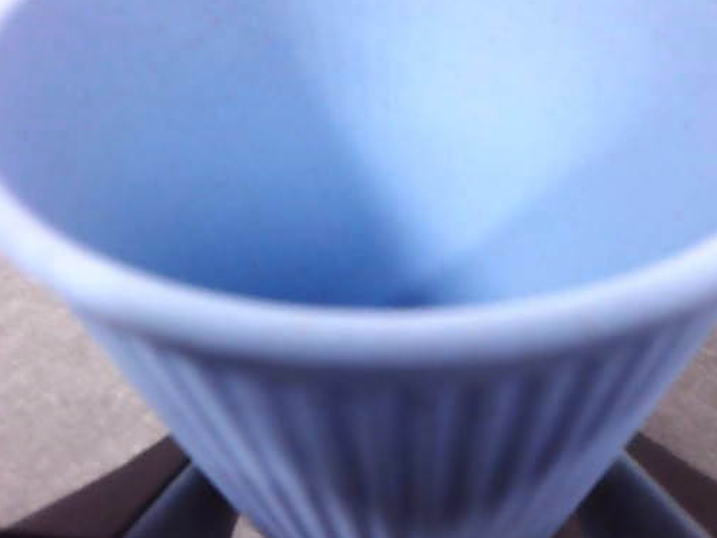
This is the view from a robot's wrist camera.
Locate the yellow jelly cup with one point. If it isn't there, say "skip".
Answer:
skip
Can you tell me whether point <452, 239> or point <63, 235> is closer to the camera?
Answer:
Point <63, 235>
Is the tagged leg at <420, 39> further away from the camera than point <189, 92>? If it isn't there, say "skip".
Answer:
skip
